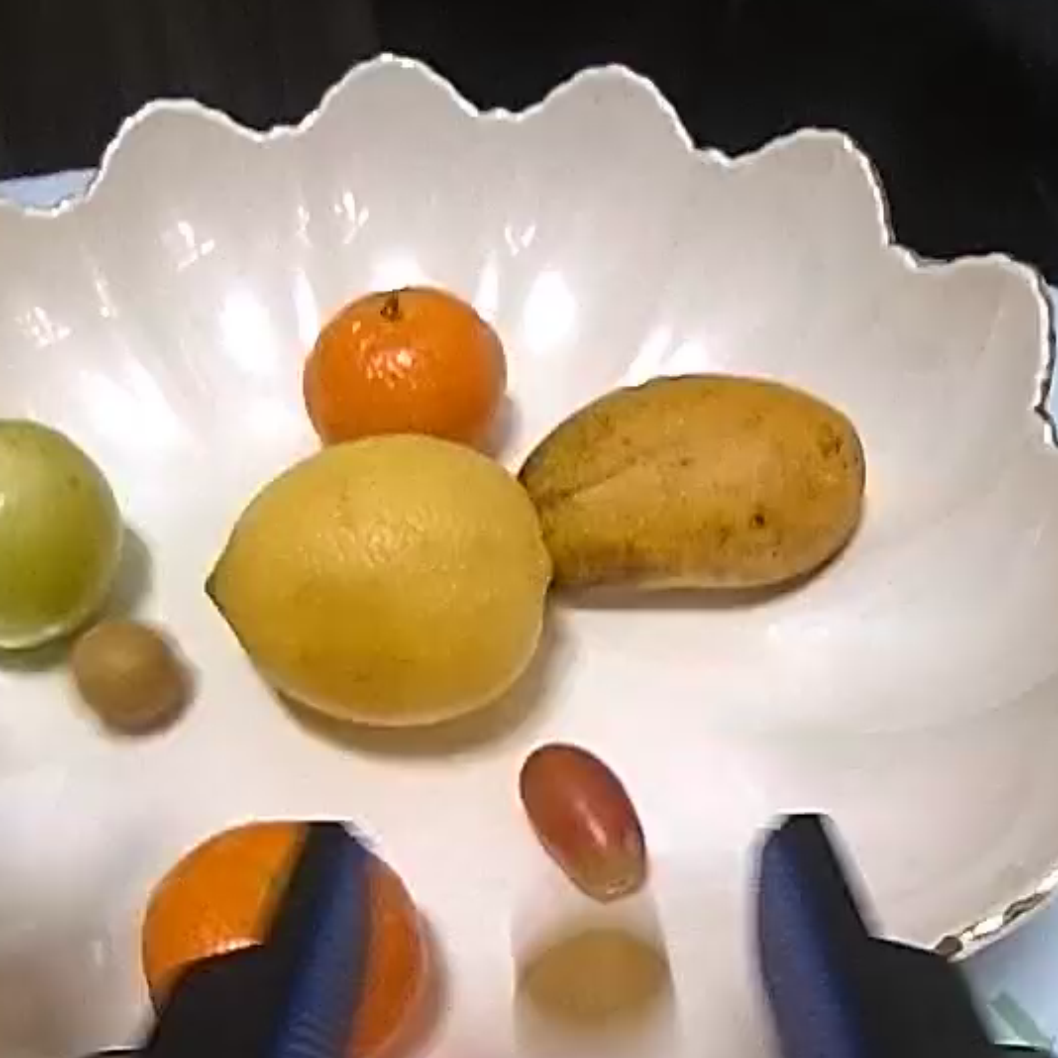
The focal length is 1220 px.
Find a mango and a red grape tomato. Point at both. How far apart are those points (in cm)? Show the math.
Mango: pixel (698, 482), depth ≈ 24.3 cm
Red grape tomato: pixel (585, 821), depth ≈ 21.1 cm
Offset across the image ≈ 6.5 cm
Depth offset = 24.3 − 21.1 = 3.2 cm
Total distance = √(offset across the image² + depth offset²) = √(6.5² + 3.2²) = 7.2 cm
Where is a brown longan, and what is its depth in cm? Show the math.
Position in the image: (129, 676)
Edges: (89, 634), (174, 720)
Size in the image = √((174 − 89)² + (720 − 634)²) = 121 px
Real size ≈ 2.5 cm
Depth = focal length × real size ÷ size in the image = 1220 × 2.5 ÷ 121 = 25.2 cm
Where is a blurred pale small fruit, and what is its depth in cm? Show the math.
Position in the image: (591, 971)
Edges: (519, 992), (668, 970)
Size in the image = √((668 − 519)² + (992 − 970)²) = 151 px
Real size ≈ 2.6 cm
Depth = focal length × real size ÷ size in the image = 1220 × 2.6 ÷ 151 = 21.0 cm
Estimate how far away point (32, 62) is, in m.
0.557
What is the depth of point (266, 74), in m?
0.674
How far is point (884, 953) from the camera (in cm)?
9.9
